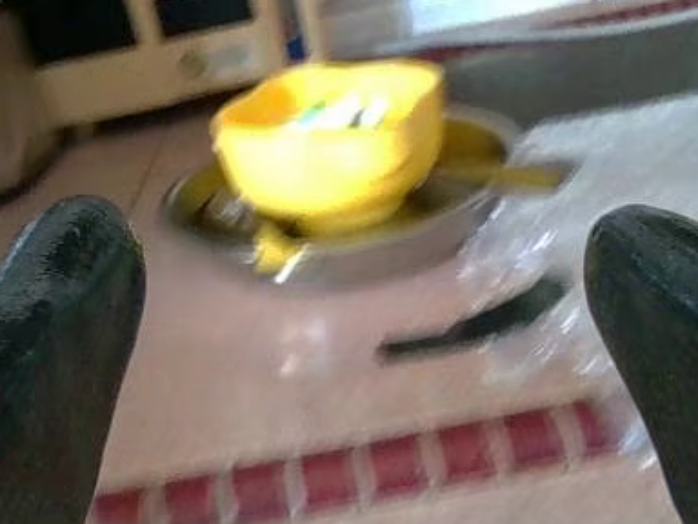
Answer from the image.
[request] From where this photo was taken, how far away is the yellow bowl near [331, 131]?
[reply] Looks like 0.295 m.
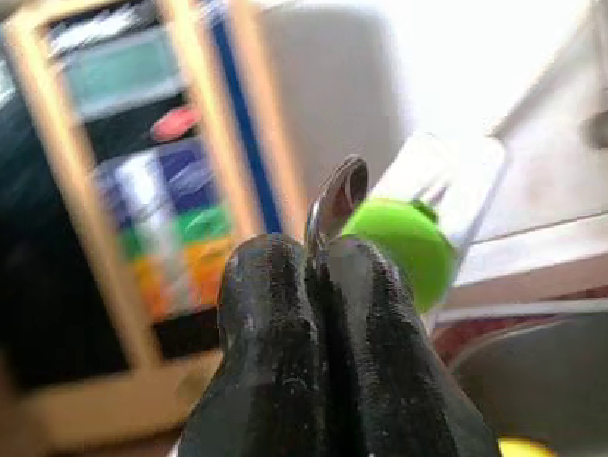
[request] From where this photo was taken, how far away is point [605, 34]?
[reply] Looks like 0.499 m.
